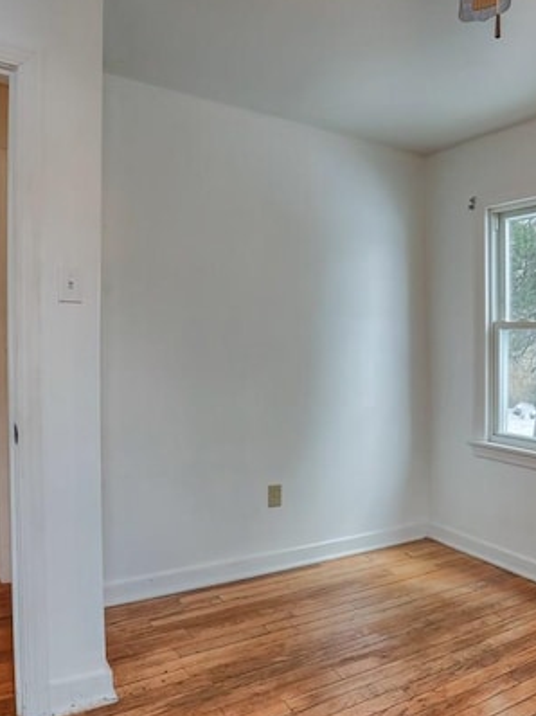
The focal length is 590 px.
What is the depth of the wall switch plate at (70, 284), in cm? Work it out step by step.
Edges: (70, 265), (70, 303)
Physical size ≈ 12.3 cm
Size in the image = 303 − 265 = 38 px
Distance = focal length × physical size / size in the image = 590 × 12.3 / 38 = 191.0 cm
